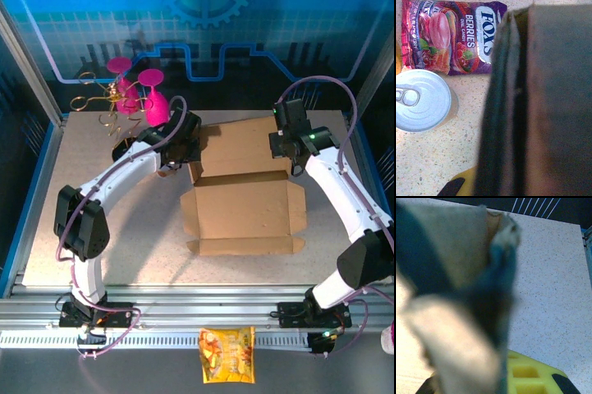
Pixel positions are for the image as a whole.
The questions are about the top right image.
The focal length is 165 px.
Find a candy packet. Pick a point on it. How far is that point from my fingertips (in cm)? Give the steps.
Where the fingertips would meet: pixel (521, 161), depth ≈ 9.3 cm
Candy packet: pixel (451, 36), depth ≈ 24.2 cm
Forward = object depth - fingertip depth = 24.2 - 9.3 = 14.9 cm
Right of the fingertips ≈ -10.1 cm
Down from the fingertips ≈ -13.1 cm
Total distance = sqrt(forward^2 + right^2 + down^2) = sqrt(14.9^2 + (-10.1)^2 + (-13.1)^2) = 22.3 cm
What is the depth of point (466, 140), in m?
0.25
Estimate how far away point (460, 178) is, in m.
0.06
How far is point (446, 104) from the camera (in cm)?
19.9
